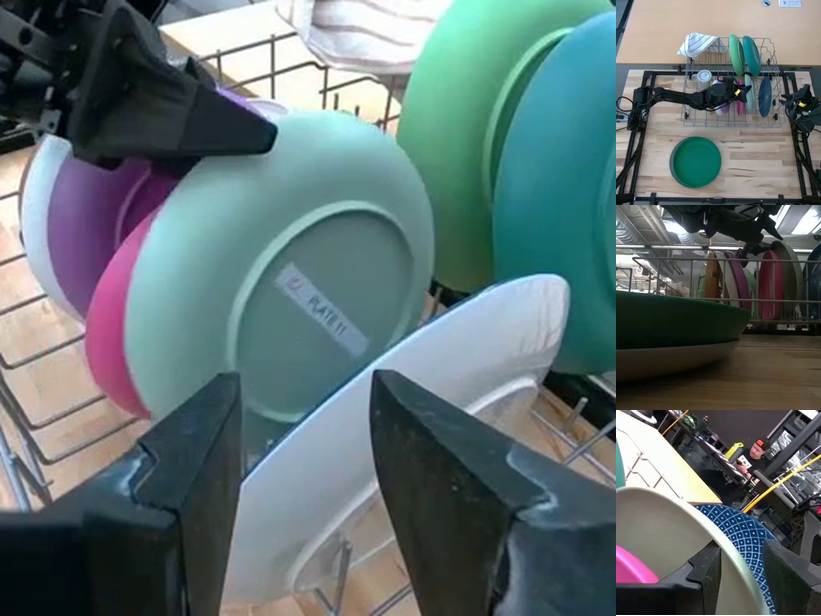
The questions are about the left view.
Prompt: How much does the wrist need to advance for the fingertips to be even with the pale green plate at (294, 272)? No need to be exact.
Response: 0.14 metres

